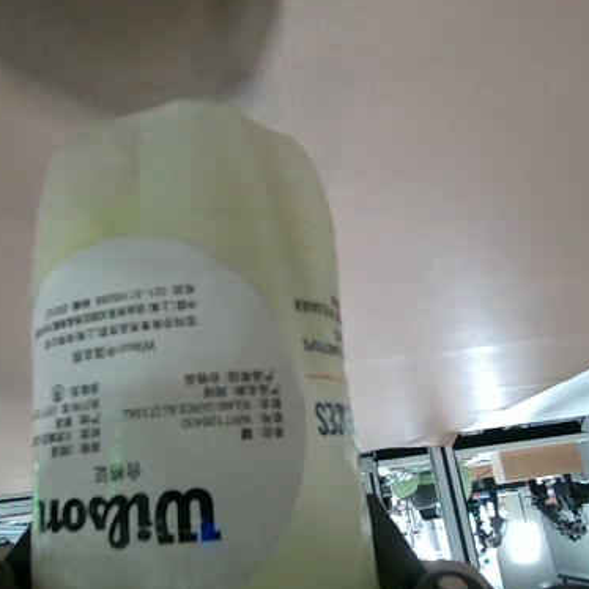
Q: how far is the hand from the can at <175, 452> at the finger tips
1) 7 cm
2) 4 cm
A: 1) 7 cm
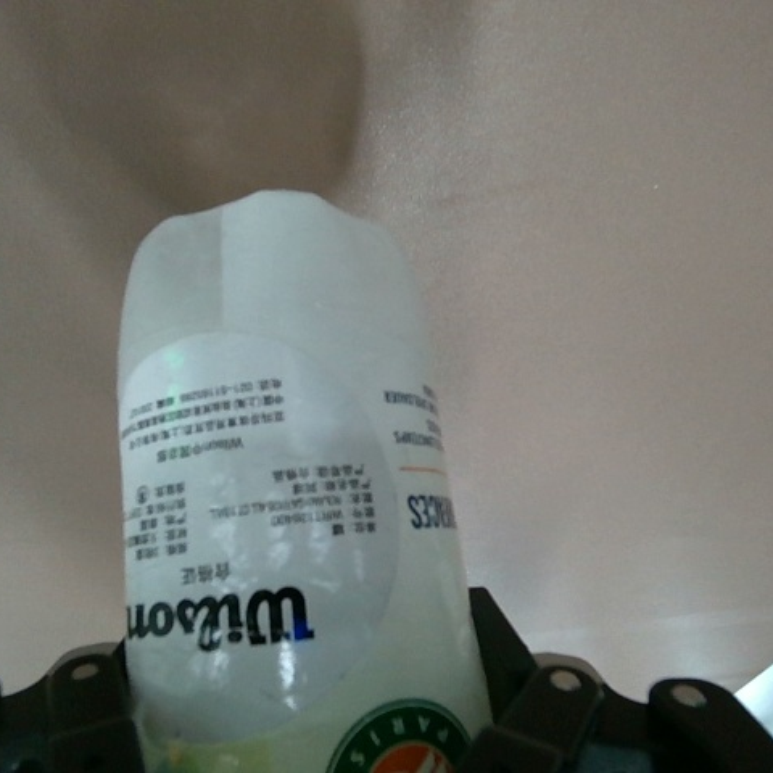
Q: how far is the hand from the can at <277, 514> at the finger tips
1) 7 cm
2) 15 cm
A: 1) 7 cm
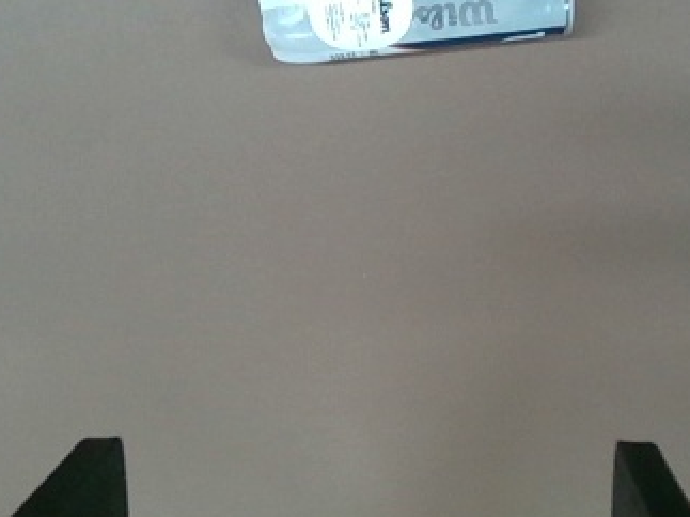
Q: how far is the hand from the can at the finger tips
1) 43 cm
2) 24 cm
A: 1) 43 cm
